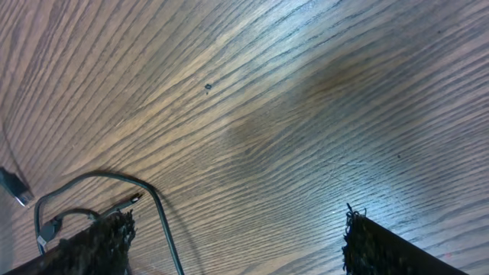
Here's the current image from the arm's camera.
How far away from the viewer does the plug at (26, 195) sit? Give it in inches. Number only. 11.4
Is the plug at (26, 195) right of the gripper or left of it? left
